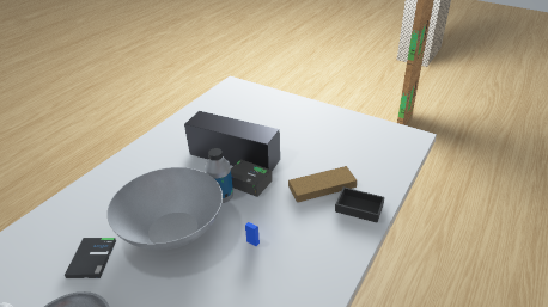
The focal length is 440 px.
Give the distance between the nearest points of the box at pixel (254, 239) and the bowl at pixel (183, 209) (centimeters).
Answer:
6.0 cm.
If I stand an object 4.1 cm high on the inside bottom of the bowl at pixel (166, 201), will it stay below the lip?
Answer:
Yes.
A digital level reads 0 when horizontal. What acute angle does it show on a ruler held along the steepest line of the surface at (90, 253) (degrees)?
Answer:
0°.
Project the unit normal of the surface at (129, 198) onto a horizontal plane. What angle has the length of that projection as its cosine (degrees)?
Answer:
31°.
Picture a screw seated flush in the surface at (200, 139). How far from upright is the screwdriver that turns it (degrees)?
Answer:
90°.
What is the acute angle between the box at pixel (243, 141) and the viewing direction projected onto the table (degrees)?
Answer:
64°.
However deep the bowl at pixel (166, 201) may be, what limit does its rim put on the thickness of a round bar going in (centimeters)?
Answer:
22.6 cm.
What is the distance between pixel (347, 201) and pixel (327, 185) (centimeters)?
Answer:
6.2 cm.
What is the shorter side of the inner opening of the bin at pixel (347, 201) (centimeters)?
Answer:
5.8 cm.
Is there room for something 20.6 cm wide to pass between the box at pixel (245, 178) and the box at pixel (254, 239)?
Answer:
No.
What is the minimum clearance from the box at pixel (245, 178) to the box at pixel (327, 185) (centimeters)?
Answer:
4.6 cm.
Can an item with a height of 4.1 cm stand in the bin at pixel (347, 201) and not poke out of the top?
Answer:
No.
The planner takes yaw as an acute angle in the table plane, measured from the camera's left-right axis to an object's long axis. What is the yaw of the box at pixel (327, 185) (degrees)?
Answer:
18°.
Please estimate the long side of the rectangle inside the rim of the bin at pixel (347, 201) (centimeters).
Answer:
9.5 cm.
